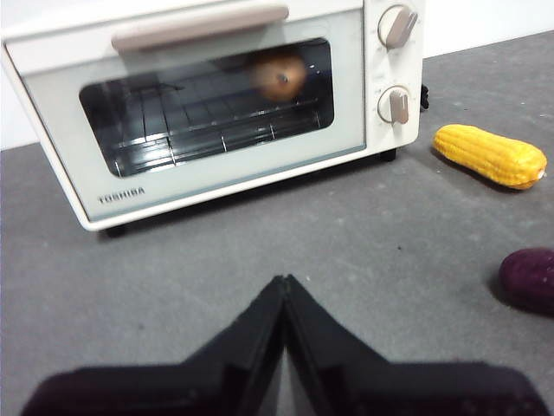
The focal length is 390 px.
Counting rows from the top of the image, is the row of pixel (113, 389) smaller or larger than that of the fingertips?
larger
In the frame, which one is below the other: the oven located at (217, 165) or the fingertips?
the fingertips
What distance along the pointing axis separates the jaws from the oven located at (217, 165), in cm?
27.1
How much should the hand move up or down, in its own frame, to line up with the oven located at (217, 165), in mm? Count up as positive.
-25
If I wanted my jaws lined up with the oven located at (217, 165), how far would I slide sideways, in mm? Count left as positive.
66
